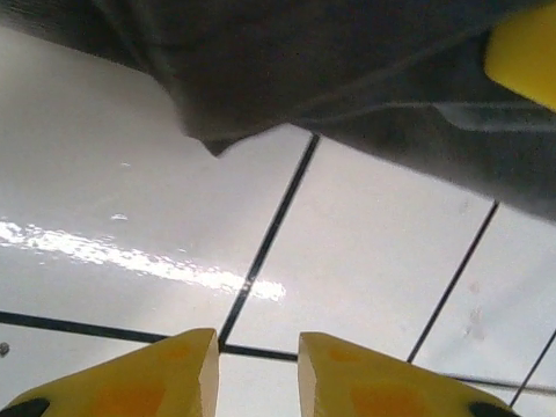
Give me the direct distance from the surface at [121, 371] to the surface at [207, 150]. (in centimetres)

8.0 cm.

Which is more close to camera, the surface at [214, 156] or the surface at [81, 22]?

The surface at [81, 22].

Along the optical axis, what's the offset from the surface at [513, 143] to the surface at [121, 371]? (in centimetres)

-11.4 cm.

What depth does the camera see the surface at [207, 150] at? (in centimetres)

13.9 cm.

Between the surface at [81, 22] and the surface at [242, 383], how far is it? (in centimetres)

14.2 cm.

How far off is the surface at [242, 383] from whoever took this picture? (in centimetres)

18.3 cm.

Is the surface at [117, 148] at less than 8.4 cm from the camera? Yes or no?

No.

